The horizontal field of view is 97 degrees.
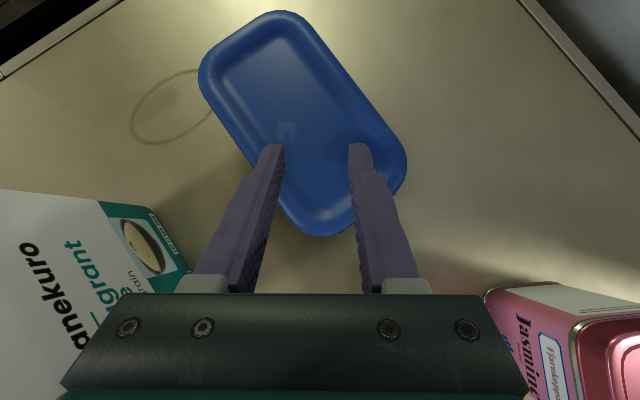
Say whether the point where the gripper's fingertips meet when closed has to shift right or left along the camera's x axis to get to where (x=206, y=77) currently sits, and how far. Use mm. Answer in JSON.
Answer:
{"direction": "left", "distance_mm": 82}

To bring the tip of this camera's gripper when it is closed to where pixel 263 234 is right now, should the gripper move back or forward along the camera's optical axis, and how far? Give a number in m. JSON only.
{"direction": "back", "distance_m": 0.057}

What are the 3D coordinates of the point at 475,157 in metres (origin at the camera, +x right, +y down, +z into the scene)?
(0.146, -0.040, 0.268)

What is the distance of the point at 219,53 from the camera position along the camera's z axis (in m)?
0.213

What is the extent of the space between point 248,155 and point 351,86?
0.295 feet

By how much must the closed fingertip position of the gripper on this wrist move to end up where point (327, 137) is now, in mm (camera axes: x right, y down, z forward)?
(8, -21, 42)

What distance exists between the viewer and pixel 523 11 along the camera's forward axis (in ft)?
0.920

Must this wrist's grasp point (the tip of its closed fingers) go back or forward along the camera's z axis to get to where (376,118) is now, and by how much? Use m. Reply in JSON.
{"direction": "forward", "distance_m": 0.038}

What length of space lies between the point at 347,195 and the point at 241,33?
0.145 meters

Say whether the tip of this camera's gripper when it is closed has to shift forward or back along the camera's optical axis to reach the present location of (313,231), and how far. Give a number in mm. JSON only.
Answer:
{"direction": "forward", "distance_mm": 32}

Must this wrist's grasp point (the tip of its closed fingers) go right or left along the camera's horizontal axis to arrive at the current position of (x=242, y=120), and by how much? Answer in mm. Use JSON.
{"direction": "left", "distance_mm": 55}

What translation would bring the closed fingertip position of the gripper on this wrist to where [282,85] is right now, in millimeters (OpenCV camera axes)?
(-26, -61, 47)

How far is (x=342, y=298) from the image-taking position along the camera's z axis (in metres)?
0.062

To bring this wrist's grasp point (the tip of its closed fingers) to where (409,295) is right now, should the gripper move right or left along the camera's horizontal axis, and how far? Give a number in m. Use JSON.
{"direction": "right", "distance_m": 0.022}

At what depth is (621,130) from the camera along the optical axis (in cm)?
26.6

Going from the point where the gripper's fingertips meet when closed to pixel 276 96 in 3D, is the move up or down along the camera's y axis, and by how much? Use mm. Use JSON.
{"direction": "up", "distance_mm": 52}

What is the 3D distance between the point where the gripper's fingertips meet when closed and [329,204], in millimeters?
48

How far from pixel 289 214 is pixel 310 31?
13.7cm

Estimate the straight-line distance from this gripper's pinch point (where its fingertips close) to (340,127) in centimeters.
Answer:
5.4

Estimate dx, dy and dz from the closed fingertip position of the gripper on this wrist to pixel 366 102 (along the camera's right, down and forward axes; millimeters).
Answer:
(36, -45, 40)
